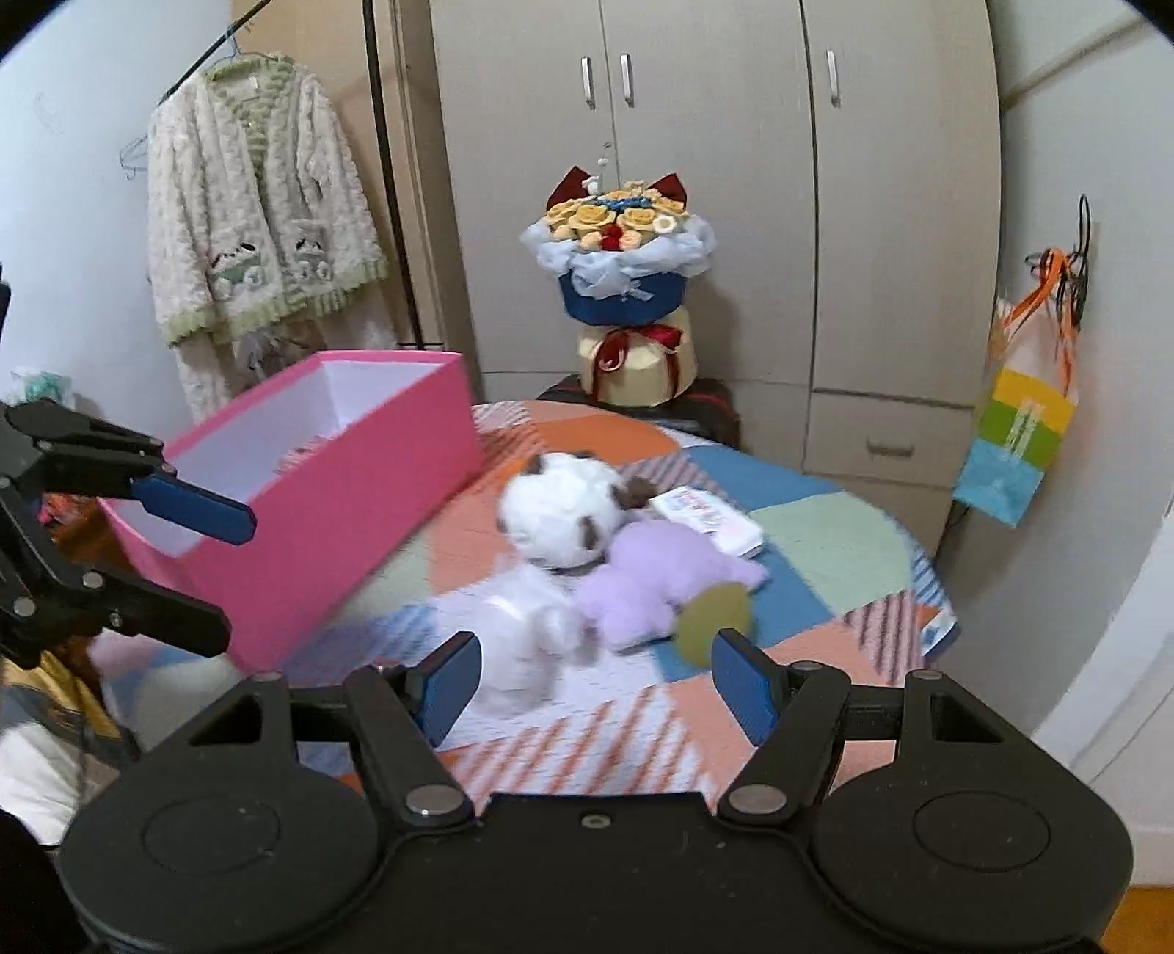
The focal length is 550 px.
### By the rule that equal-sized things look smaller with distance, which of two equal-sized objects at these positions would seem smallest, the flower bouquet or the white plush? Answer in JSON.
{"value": "the flower bouquet"}

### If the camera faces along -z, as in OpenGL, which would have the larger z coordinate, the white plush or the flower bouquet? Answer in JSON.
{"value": "the white plush"}

